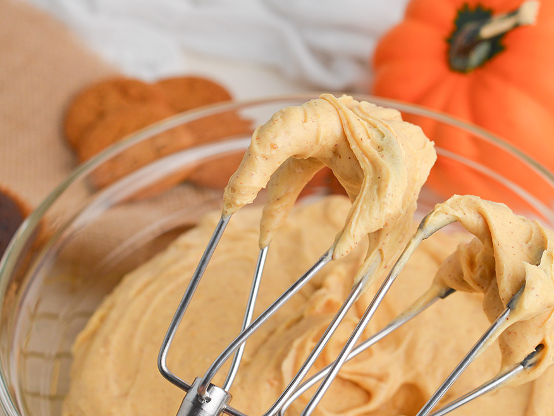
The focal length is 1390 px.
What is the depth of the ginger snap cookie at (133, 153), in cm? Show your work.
Edges: (78, 143), (194, 143)
Real size ≈ 4.2 cm
Apparent size = 194 - 78 = 116 px
Depth = focal length × real size / apparent size = 1390 × 4.2 / 116 = 50.3 cm
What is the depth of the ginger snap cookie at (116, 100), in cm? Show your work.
Edges: (63, 132), (154, 84)
Real size ≈ 3.9 cm
Apparent size = √((154 - 63)² + (132 - 84)²) = 103 px
Depth = focal length × real size / apparent size = 1390 × 3.9 / 103 = 52.6 cm
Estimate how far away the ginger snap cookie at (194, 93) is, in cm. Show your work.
Edges: (168, 104), (228, 90)
Real size ≈ 2.5 cm
Apparent size = √((228 - 168)² + (104 - 90)²) = 62 px
Depth = focal length × real size / apparent size = 1390 × 2.5 / 62 = 56.0 cm
